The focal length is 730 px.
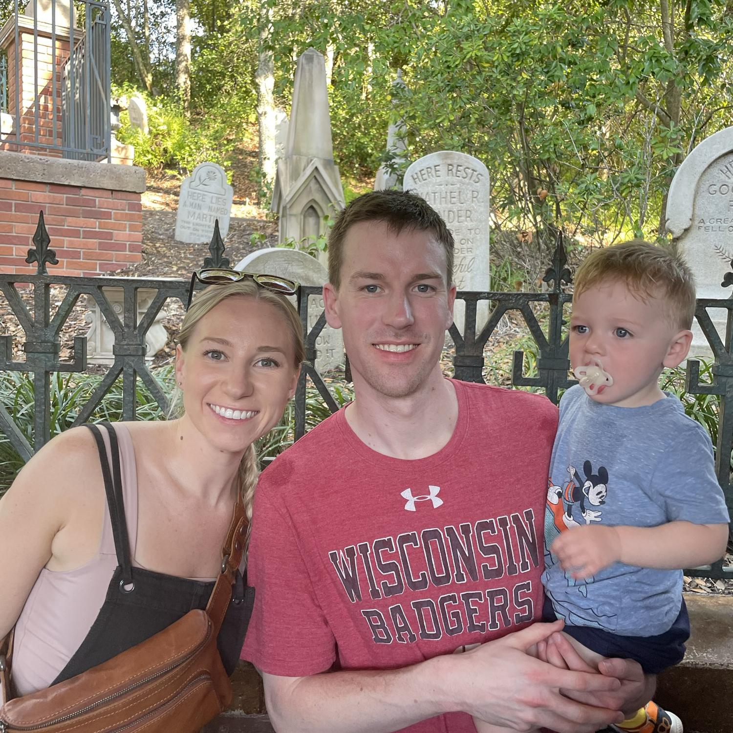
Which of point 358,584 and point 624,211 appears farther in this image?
point 624,211

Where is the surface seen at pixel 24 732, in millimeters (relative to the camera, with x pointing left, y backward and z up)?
(681, -1459, -728)

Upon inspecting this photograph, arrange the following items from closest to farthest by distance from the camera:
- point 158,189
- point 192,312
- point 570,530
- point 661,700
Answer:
point 570,530
point 192,312
point 661,700
point 158,189

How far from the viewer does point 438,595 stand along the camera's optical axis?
5.56 feet

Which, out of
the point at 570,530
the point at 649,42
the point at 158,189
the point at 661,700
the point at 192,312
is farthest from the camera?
the point at 158,189

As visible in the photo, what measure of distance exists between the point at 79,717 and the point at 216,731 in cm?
96

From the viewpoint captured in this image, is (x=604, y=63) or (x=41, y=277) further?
(x=604, y=63)

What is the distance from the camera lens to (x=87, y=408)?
2.52m

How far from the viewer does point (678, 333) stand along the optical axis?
66.9 inches

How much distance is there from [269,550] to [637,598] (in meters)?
0.85

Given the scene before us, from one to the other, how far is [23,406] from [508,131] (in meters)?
8.36

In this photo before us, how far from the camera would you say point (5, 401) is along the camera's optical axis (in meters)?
4.11

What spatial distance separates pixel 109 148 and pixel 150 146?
14523 mm

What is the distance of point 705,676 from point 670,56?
26.3 feet

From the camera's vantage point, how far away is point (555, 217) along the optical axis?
1044 centimetres

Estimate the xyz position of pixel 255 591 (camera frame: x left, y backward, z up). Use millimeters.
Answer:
(262, -1738, -533)

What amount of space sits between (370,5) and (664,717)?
1197cm

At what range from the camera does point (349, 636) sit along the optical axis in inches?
67.7

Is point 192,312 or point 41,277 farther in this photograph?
point 41,277

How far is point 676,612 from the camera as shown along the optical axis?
1.75 meters

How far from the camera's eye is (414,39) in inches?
410

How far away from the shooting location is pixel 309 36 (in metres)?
12.6

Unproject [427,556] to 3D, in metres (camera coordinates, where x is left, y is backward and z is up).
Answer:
(-0.14, -1.69, -0.44)
